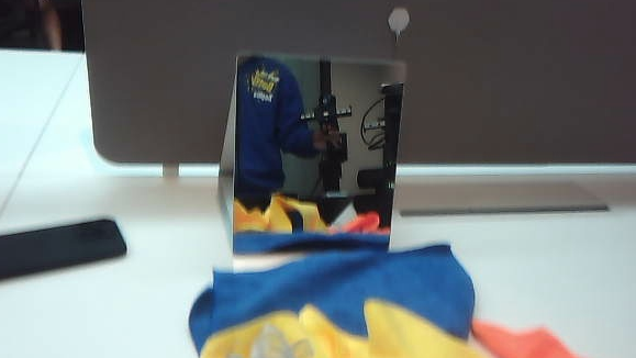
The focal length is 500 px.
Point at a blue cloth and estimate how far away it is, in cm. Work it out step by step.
Pixel: (424, 280)
Endpoints: (193, 305), (472, 290)
Span in pixels = sqrt((472 - 193)^2 + (305 - 290)^2) = 279 px
Real span: about 29.4 cm
Depth = focal length * real span / span in pixels = 500 * 29.4 / 279 = 52.7 cm
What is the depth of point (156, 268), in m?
0.54
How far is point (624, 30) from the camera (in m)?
0.79
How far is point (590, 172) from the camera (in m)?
0.93
